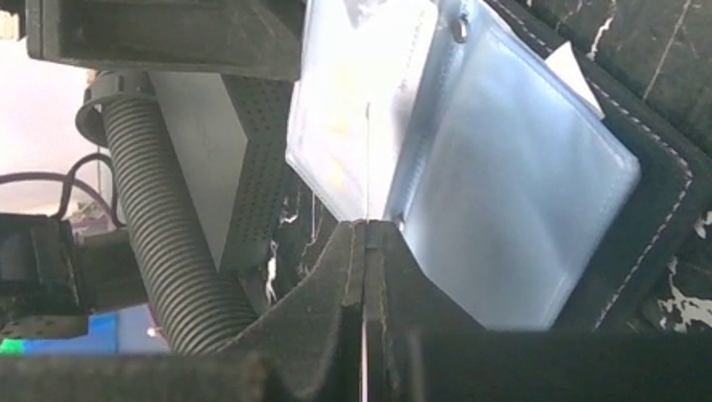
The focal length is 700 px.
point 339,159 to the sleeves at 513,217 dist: 3.1 inches.
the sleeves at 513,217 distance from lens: 6.6 inches.
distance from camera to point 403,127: 7.9 inches.
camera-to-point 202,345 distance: 13.3 inches.
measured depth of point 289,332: 3.3 inches.
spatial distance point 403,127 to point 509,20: 1.9 inches.
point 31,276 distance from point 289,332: 17.9 inches.
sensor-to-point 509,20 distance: 6.5 inches.
